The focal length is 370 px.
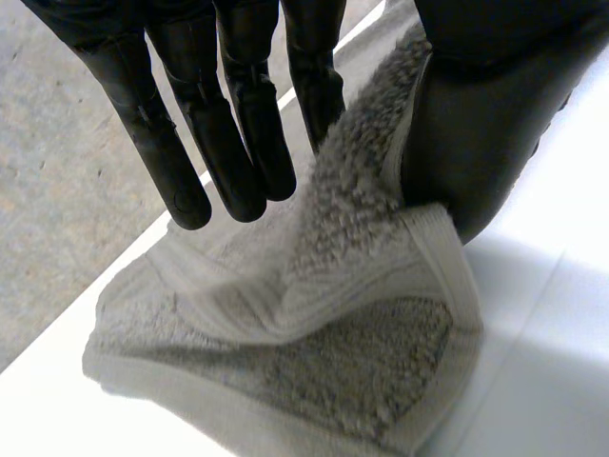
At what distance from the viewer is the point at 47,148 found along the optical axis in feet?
1.580

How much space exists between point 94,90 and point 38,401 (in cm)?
38.6

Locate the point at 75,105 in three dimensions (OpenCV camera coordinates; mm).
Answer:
(-307, -169, 494)

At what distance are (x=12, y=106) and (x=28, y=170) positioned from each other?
0.262 ft

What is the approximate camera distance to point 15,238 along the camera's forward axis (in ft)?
1.552

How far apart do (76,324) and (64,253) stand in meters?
0.112

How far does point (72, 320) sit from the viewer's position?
1.516 feet

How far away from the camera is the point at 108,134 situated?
1.697 feet

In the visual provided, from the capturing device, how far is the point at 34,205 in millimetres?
480

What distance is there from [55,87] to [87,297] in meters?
0.278

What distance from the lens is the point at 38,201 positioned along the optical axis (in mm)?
482

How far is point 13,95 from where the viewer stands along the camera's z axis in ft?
1.509

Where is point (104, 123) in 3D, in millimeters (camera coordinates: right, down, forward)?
(-278, -150, 513)

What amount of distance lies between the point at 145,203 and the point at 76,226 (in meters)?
0.094

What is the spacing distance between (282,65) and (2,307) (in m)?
0.545

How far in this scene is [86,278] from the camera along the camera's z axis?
1.702ft

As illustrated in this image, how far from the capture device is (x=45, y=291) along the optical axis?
1.625 ft

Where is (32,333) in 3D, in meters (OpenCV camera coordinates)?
(-0.362, 0.136, 0.491)
